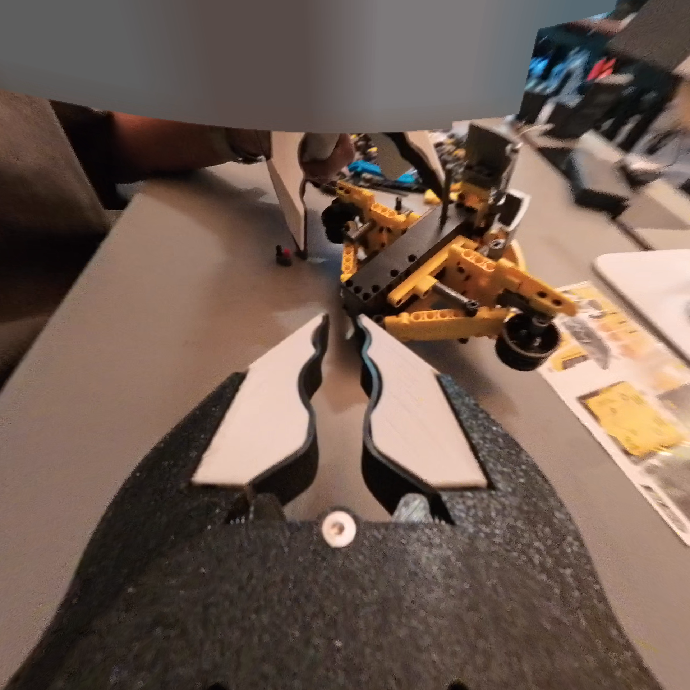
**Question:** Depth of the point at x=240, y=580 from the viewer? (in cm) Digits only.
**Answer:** 4.6

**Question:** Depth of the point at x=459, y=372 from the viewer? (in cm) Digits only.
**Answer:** 21.9

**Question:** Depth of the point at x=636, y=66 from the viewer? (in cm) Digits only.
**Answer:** 157.3

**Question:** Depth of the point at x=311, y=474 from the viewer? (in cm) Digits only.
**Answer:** 7.8

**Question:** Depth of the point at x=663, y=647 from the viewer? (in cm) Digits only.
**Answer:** 13.6

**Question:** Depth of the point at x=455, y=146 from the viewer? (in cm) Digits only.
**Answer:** 45.3

